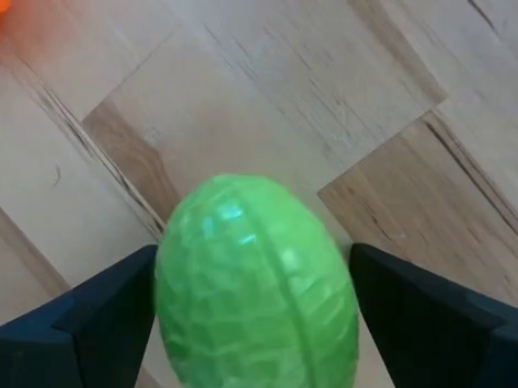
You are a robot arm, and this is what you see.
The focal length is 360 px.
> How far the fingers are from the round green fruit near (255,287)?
0.03 m.
